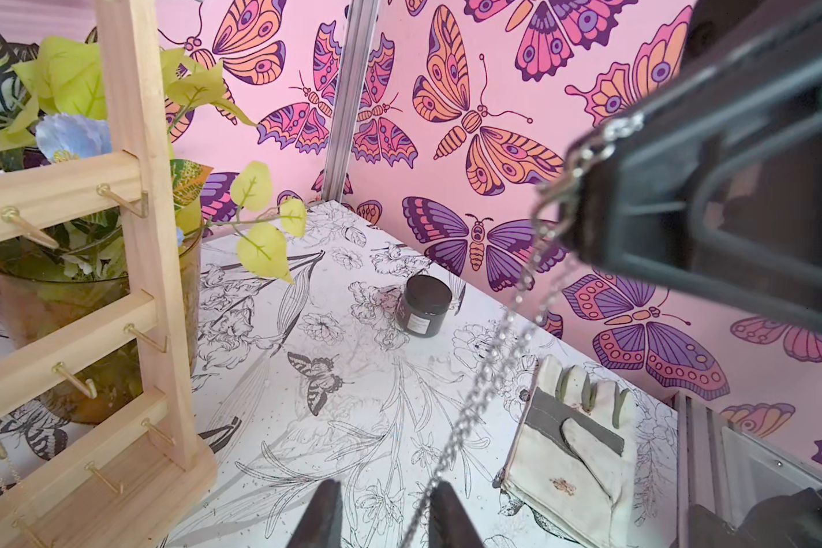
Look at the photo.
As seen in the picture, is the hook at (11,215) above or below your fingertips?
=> above
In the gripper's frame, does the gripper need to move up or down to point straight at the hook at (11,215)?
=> up
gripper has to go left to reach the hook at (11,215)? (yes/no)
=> yes
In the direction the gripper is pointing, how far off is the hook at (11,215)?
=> 97 millimetres
